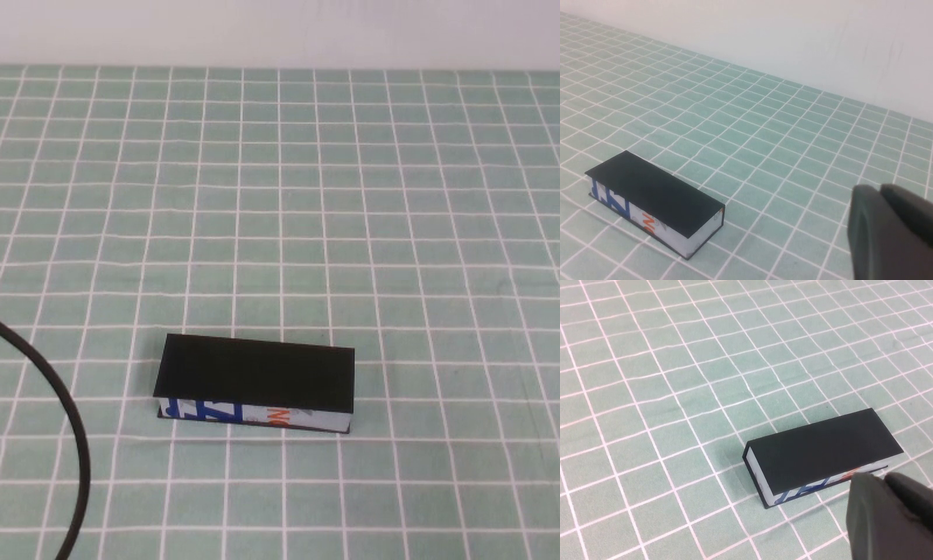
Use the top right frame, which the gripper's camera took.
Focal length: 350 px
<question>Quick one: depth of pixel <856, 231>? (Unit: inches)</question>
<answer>I'd estimate 4 inches.</answer>
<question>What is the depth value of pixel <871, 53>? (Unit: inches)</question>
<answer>30 inches from the camera.</answer>
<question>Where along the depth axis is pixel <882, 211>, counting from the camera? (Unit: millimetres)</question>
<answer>95 millimetres.</answer>
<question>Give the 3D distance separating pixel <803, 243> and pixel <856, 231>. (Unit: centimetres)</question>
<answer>I get 35 centimetres.</answer>
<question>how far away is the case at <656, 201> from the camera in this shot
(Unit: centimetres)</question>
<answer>The camera is 43 centimetres from the case at <656, 201>.</answer>
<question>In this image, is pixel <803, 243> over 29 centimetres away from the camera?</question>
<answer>Yes</answer>
